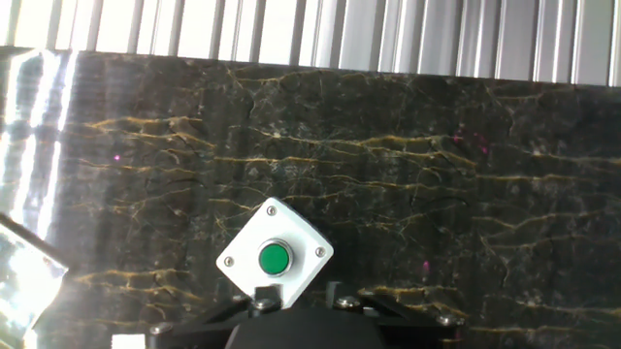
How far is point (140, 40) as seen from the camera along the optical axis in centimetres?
43.2

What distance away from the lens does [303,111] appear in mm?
432

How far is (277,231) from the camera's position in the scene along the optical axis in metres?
0.352

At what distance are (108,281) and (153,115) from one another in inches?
6.43

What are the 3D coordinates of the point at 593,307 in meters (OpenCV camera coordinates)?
(0.271, 0.133, 0.426)

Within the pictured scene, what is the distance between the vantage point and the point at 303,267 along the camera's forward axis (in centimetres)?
35.0

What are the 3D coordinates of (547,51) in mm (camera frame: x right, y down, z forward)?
(234, -119, 441)

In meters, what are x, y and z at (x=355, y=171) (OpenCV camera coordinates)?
(0.041, 0.001, 0.429)

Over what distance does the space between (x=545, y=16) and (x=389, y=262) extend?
0.958 feet

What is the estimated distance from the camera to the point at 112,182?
16.63 inches

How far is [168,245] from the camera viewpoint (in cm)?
42.0

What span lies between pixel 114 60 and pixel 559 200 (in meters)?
0.456

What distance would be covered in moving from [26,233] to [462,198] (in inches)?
16.50

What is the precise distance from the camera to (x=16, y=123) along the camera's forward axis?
0.423 m

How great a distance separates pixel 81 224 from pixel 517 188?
422 mm

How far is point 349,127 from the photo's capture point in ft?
1.416

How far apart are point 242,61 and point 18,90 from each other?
0.217m

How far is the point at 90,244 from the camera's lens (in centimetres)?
41.8
